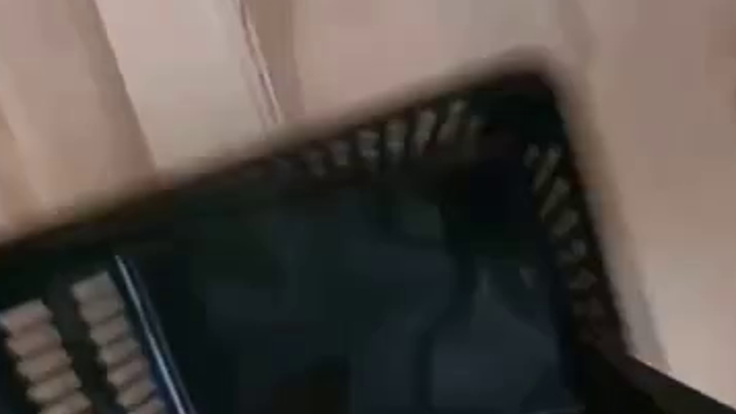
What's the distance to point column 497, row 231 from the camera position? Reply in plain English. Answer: Point column 497, row 231 sits about 18.9 centimetres away.
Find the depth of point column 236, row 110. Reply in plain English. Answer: Looks like 20.7 centimetres.
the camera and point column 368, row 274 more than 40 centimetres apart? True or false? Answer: False
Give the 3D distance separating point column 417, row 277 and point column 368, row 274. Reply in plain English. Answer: About 1.5 centimetres.
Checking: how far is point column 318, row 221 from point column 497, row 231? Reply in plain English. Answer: About 5.4 centimetres apart.
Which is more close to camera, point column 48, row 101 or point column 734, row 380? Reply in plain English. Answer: I'd say point column 734, row 380.
